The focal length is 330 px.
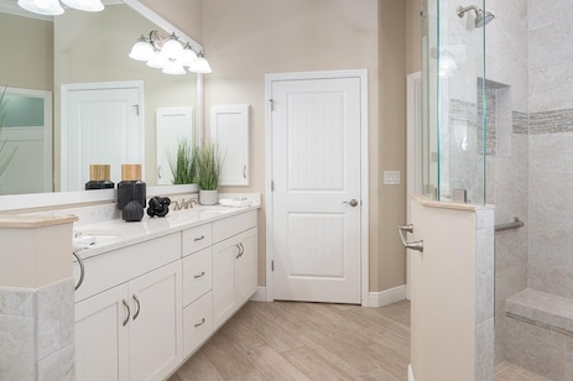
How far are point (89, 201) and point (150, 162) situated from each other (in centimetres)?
57

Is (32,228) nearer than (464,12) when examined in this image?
Yes

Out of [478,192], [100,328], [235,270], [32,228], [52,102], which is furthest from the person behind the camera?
[235,270]

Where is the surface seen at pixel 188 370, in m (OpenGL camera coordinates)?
(-0.57, -1.07, -2.12)

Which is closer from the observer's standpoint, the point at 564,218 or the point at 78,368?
the point at 78,368

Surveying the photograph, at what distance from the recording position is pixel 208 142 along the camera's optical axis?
3.22 metres

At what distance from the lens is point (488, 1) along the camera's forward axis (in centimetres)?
188

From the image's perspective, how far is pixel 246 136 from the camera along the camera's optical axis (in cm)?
311

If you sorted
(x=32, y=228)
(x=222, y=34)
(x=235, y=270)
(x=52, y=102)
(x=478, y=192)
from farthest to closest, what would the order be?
(x=222, y=34)
(x=235, y=270)
(x=52, y=102)
(x=478, y=192)
(x=32, y=228)

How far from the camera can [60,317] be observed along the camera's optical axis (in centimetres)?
102

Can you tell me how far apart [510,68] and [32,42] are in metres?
2.68

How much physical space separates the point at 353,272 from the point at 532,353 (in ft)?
4.56

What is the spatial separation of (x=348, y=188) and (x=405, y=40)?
4.92 ft

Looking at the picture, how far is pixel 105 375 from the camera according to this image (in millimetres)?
1470

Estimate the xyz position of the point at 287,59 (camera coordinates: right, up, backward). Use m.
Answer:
(0.03, 1.20, -3.01)

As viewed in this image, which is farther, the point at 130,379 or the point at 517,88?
the point at 517,88

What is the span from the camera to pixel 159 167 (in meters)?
2.64

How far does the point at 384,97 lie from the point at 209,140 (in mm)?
1663

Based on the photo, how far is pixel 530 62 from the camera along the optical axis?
2111mm

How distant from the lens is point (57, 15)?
1764 millimetres

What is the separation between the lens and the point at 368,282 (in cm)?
293

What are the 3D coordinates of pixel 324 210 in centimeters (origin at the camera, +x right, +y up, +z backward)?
(36, -18, -301)

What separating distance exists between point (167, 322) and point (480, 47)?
193 centimetres
